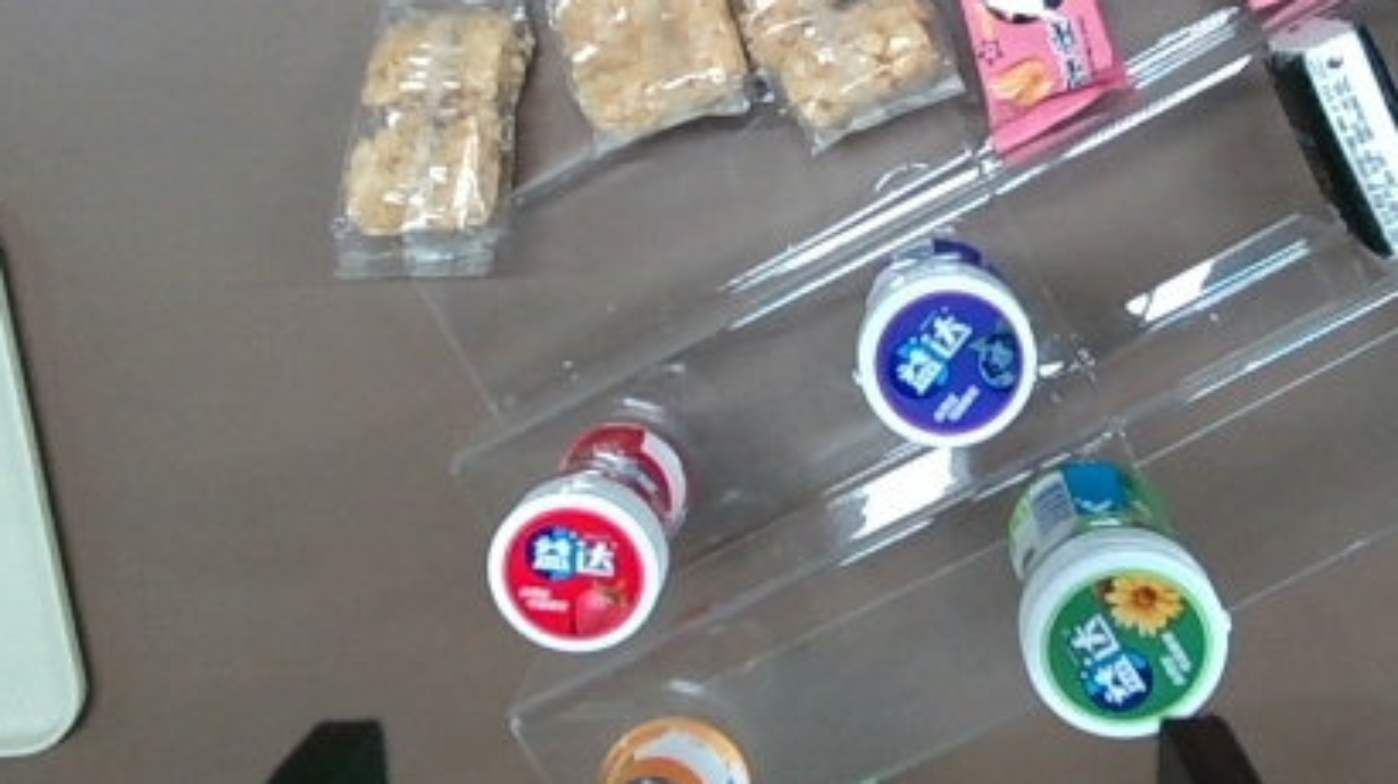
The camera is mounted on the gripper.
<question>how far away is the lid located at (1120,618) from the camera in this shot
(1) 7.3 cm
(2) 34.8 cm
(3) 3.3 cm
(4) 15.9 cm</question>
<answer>2</answer>
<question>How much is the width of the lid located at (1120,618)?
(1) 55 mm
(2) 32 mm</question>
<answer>1</answer>
